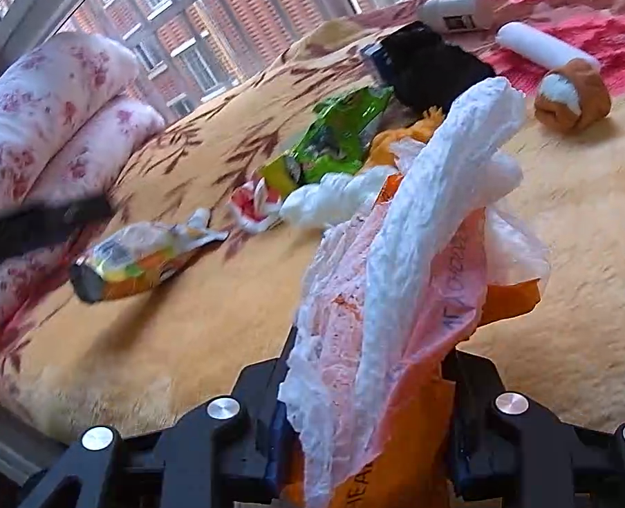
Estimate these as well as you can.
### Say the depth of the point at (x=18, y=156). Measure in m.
0.55m

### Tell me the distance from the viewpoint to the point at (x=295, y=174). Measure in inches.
13in

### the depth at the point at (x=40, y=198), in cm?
62cm

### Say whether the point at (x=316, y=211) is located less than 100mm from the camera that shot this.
No

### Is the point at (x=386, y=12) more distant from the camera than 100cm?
No

